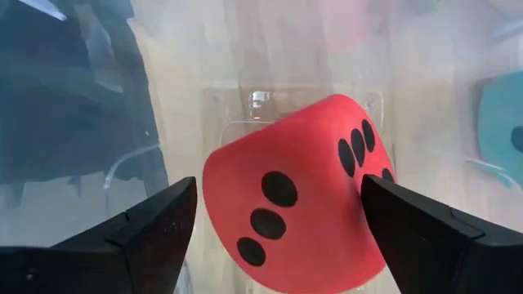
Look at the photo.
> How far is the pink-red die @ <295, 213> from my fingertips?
10 mm
